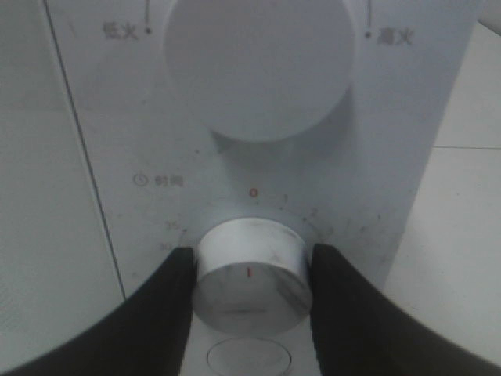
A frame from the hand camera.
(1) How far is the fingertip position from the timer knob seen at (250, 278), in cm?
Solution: Distance is 1.2 centimetres.
